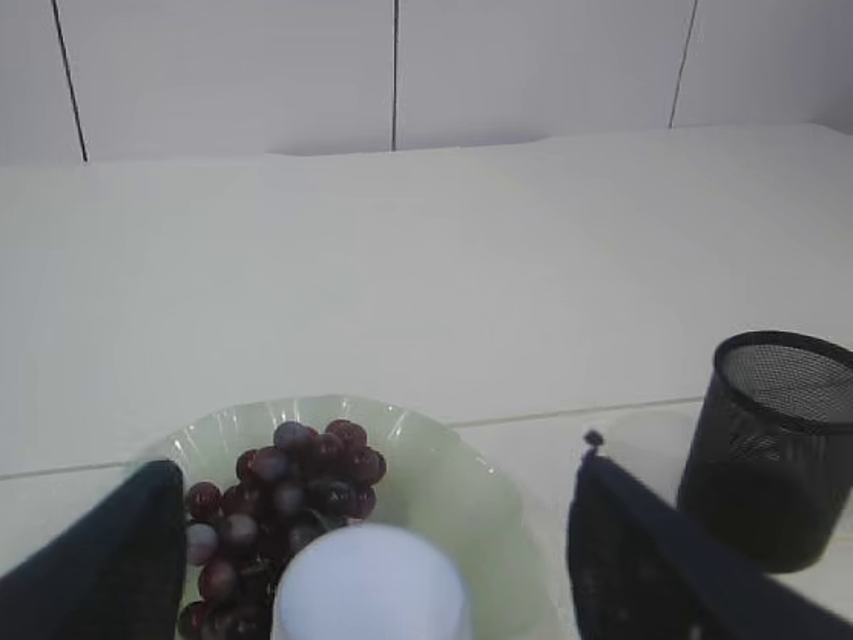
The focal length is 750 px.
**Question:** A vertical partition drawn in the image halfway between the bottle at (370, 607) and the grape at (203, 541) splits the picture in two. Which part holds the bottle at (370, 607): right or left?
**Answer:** Right

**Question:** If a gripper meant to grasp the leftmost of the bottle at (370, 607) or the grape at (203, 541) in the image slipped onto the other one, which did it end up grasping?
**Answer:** The bottle

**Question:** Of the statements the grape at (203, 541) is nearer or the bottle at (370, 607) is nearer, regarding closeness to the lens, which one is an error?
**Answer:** The grape is nearer

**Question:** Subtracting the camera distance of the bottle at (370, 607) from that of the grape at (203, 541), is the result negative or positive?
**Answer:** Positive

